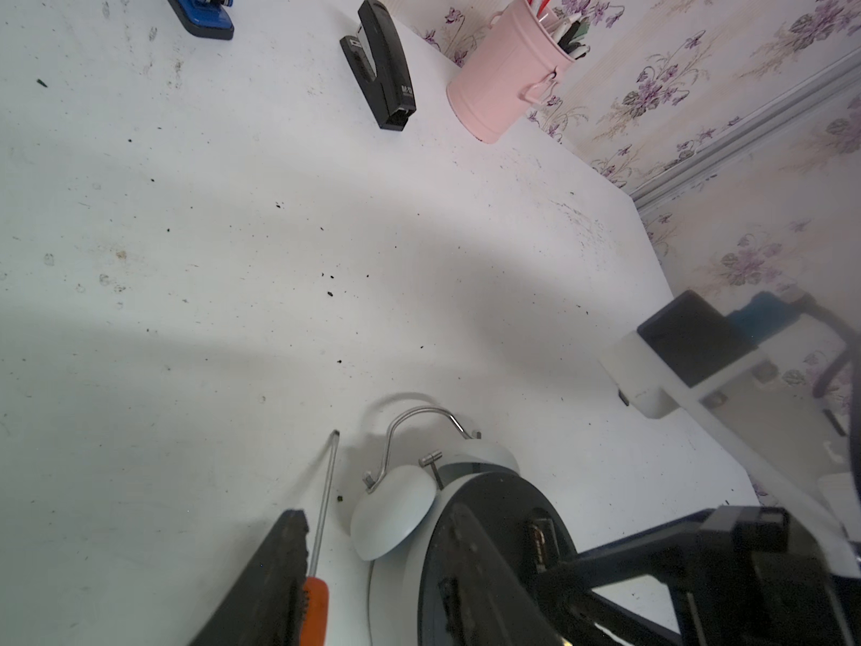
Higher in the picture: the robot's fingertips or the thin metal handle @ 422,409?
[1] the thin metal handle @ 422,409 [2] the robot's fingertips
[1] the thin metal handle @ 422,409
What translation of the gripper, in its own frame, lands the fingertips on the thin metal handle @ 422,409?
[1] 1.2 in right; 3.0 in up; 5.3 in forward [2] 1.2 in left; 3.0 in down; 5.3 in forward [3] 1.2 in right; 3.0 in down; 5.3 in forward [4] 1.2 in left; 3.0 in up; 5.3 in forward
[3] 1.2 in right; 3.0 in down; 5.3 in forward
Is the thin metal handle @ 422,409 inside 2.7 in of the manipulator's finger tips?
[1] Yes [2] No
[2] No
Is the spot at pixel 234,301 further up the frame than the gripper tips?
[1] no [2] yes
[2] yes
